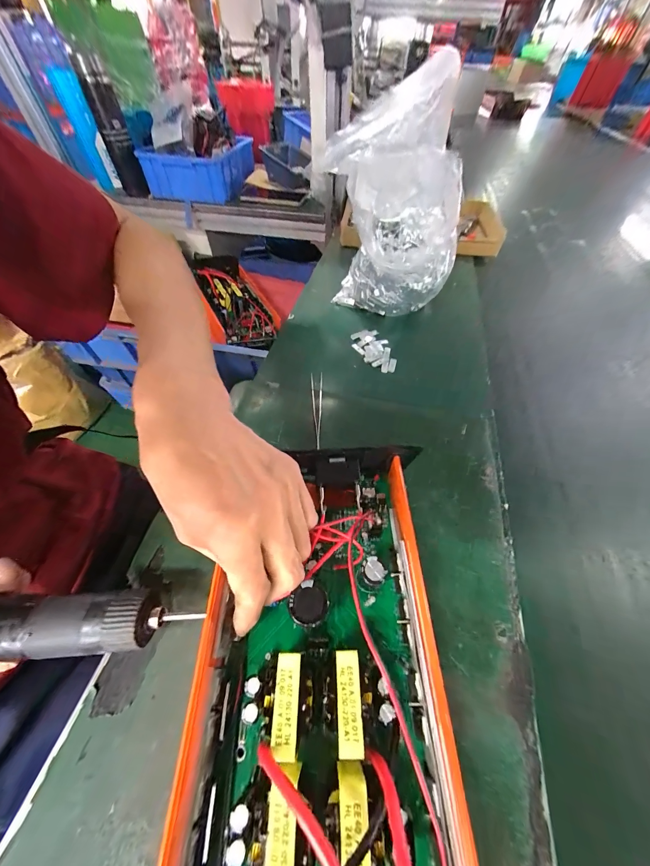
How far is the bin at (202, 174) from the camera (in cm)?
72.8
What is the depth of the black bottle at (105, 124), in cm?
62.4
